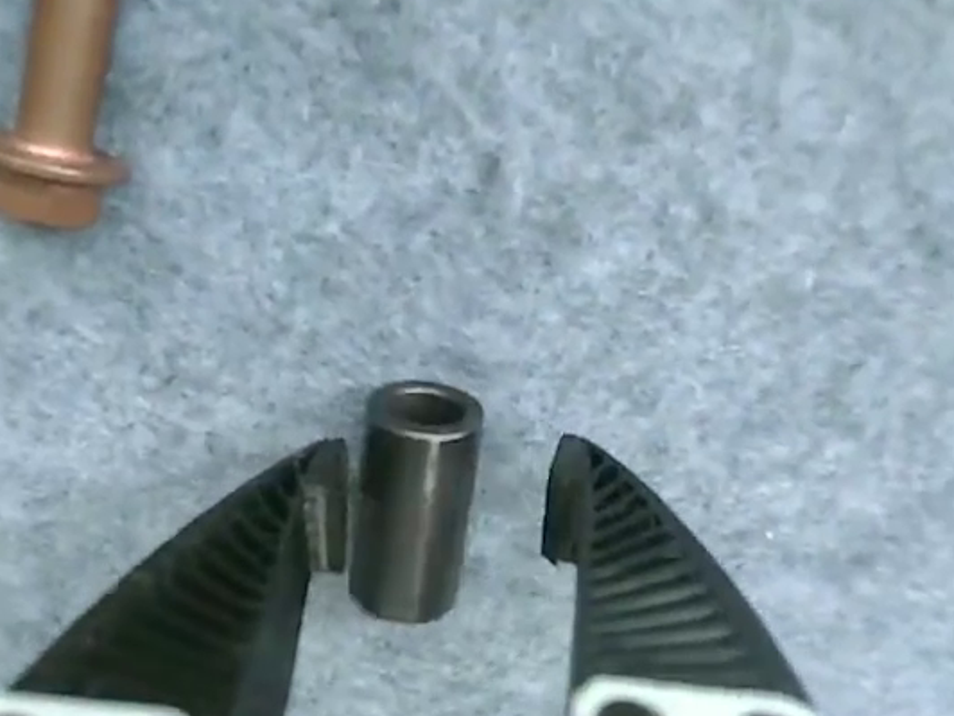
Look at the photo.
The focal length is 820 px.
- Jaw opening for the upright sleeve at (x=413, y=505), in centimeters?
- My estimate is 1.6 cm.
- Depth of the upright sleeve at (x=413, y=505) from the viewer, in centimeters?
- Roughly 11.0 cm from the viewpoint.
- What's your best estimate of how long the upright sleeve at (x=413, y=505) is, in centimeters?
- Roughly 3.4 cm at its longest.
